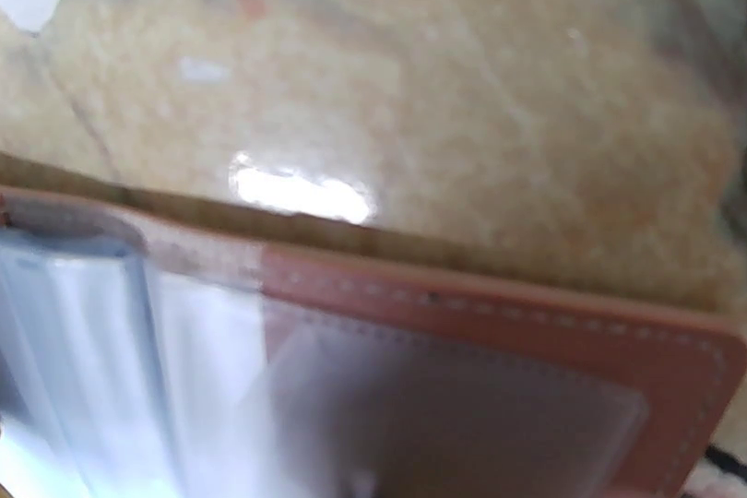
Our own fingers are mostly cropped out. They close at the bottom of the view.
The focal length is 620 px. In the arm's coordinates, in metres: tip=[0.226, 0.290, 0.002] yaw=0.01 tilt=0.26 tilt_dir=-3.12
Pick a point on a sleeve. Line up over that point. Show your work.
Sleeve: at (465, 420)
Spot straight below the gripper: (385, 491)
Offset right in the picture ≈ 0.010 m
Offset up in the picture ≈ 0.026 m
Picture right, in the arm's axes = (cos(yaw), sin(yaw)) = (cos(0.01), sin(0.01)) = (1.000, 0.010)
Picture up, in the arm's axes = (-sin(yaw), cos(yaw)) = (-0.010, 1.000)
Move = offset right × picture right + offset up × picture up = 0.010 × (1.000, 0.010) + 0.026 × (-0.010, 1.000) = (0.010, 0.026) m
Target = tip + move = (0.226, 0.290) + (0.010, 0.026) = (0.236, 0.316) m
Distance to move = √(0.010² + 0.026²) = 0.028 m
Lined up before moving (within 0.02 m)? 0.028 ≥ 0.02, so no
